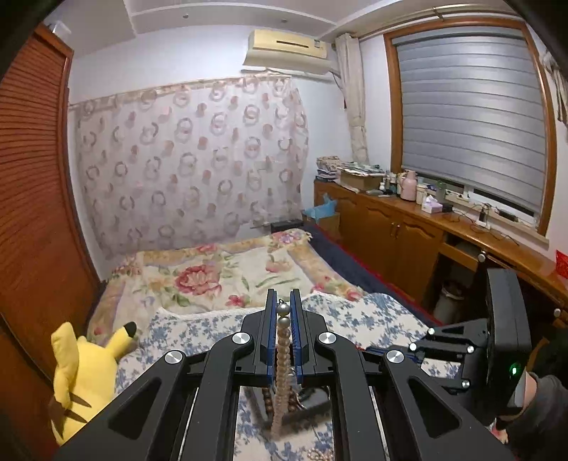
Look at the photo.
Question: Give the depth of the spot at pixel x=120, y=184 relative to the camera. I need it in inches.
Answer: Approximately 60.0 inches.

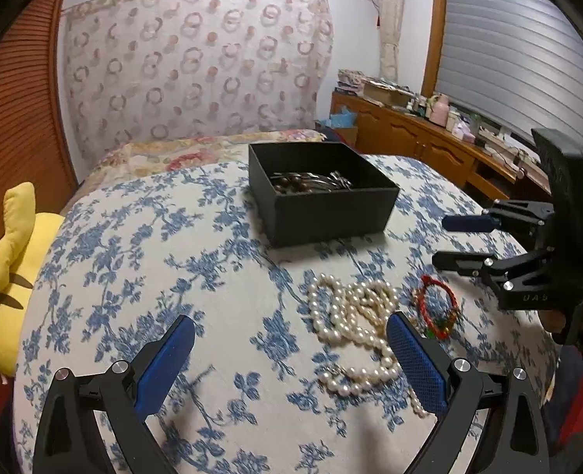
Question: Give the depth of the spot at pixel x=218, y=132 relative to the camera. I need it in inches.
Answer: Approximately 74.1 inches.

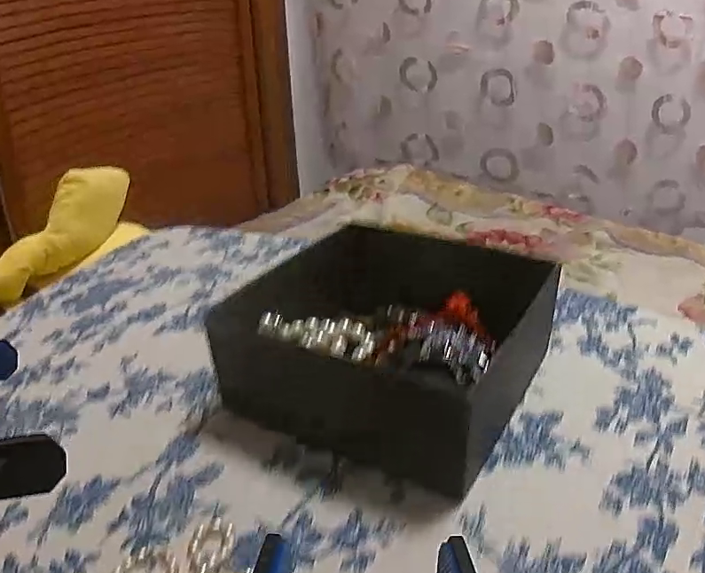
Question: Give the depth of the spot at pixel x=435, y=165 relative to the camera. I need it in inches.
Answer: Approximately 87.0 inches.

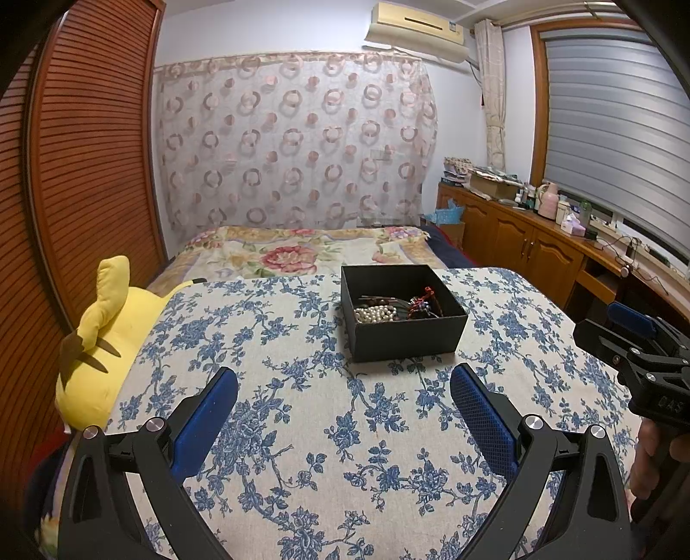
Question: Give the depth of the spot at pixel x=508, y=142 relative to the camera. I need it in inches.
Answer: Approximately 64.7 inches.

